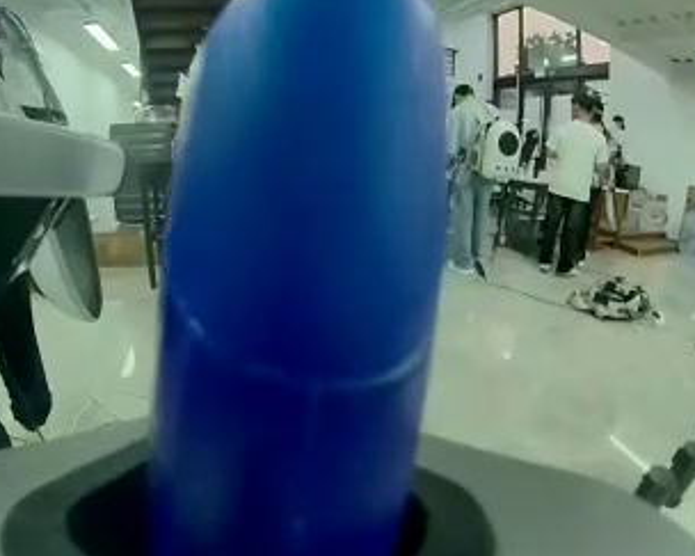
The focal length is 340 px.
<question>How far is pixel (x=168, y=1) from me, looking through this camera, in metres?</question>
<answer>2.399 metres</answer>
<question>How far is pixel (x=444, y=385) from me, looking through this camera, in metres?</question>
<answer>1.621 metres</answer>
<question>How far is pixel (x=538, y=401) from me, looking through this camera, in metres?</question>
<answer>1.552 metres</answer>
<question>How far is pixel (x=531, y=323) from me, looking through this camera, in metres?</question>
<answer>2.282 metres</answer>
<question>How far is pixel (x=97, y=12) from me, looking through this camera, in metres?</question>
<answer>2.613 metres</answer>
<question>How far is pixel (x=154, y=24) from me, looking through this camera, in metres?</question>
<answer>2.592 metres</answer>
